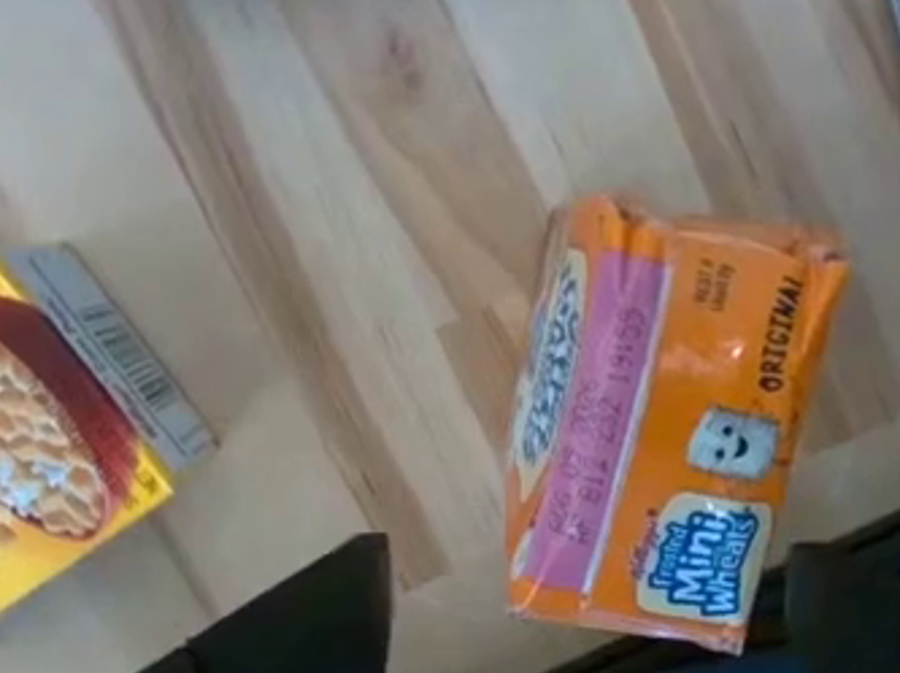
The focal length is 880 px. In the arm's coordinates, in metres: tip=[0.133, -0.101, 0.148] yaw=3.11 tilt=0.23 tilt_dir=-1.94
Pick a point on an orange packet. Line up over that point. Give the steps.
Orange packet: at (671, 428)
Going straight down, the gripper lands at: (562, 516)
Error right in the image ≈ 0.017 m
Error up in the image ≈ 0.015 m
Image right, in the arm's axes = (cos(yaw), sin(yaw)) = (cos(3.11), sin(3.11)) = (-1.000, 0.032)
Image up, in the arm's axes = (-sin(yaw), cos(yaw)) = (-0.032, -1.000)
Move = error right × image right + error up × image up = 0.017 × (-1.000, 0.032) + 0.015 × (-0.032, -1.000) = (-0.017, -0.014) m
Target = tip + move = (0.133, -0.101) + (-0.017, -0.014) = (0.116, -0.115) m
Length of the move = √((-0.017)² + (-0.014)²) = 0.022 m
Already lined up (within 0.02 m)? 0.022 ≥ 0.02, so no
